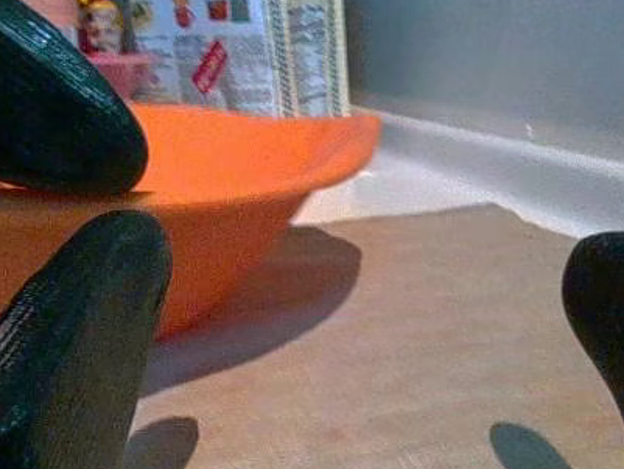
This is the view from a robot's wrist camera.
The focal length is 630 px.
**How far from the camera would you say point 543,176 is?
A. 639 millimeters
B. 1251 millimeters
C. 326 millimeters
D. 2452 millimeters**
C. 326 millimeters

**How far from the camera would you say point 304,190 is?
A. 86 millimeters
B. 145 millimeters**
B. 145 millimeters

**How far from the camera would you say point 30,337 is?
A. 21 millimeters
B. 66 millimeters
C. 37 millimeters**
B. 66 millimeters

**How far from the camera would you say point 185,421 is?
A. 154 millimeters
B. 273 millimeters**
A. 154 millimeters

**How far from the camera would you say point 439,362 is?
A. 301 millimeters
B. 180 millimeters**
B. 180 millimeters

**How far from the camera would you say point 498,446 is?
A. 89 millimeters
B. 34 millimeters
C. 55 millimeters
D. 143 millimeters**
D. 143 millimeters

